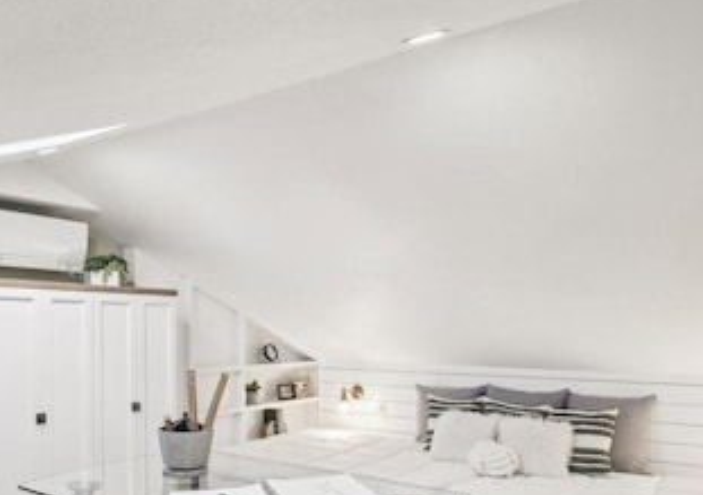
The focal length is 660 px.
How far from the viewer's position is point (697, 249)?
3.15 metres

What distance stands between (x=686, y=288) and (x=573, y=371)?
1.15 m

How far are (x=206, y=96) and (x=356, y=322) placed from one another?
9.06 ft

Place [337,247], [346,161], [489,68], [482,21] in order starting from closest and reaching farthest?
[482,21], [489,68], [346,161], [337,247]

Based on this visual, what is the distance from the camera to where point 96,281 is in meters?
3.95

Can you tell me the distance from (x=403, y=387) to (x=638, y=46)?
323 cm

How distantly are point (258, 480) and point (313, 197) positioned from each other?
1.75m

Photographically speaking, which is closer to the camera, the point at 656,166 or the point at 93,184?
the point at 656,166

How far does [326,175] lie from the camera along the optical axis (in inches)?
132

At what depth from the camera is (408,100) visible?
2826mm

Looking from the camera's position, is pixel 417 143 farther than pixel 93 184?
No

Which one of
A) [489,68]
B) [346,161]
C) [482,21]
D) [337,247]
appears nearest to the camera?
[482,21]

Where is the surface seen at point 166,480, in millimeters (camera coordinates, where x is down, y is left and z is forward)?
(803, 640, 2148)

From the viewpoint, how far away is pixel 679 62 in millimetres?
2371

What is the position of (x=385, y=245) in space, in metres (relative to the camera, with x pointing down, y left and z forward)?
(0.01, -0.18, 3.78)

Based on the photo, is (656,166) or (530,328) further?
(530,328)

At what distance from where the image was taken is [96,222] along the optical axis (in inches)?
173

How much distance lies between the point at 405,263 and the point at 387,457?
4.30 feet

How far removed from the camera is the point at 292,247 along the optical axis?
158 inches

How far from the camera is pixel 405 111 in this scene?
2884mm

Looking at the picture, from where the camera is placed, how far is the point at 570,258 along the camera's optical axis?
345 cm

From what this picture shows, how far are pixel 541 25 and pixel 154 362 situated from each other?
2918mm

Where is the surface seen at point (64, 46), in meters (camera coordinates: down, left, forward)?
(-0.34, 0.49, 1.17)
